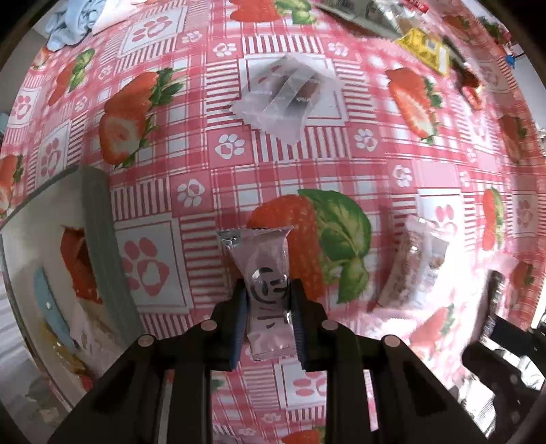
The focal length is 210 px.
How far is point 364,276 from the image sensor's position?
136mm

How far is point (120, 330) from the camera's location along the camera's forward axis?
109 mm

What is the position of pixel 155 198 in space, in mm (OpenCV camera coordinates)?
(-76, -22, 126)

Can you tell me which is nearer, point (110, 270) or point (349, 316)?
point (110, 270)

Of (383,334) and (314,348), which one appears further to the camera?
(383,334)

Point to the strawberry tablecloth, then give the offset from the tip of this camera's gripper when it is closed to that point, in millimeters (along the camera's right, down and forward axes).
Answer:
(341, 113), offset (52, -119, -4)

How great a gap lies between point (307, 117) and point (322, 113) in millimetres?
12

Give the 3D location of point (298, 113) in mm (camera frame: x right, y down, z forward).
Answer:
(20, -77, 122)

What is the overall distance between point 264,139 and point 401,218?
0.113 metres

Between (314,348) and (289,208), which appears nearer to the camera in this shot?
(314,348)

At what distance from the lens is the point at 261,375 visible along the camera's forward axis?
0.140 meters

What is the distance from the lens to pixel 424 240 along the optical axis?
122 millimetres

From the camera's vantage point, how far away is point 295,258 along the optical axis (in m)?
0.133

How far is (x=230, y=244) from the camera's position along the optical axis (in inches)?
4.53

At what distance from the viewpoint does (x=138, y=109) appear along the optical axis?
0.120 m

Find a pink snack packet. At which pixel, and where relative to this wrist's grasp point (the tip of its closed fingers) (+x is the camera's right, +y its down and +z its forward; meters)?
(264, 273), offset (-0.002, -0.011, -0.015)

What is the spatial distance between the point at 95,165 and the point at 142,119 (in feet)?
0.181

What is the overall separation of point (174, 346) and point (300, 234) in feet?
0.314

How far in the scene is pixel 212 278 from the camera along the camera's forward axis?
0.132m
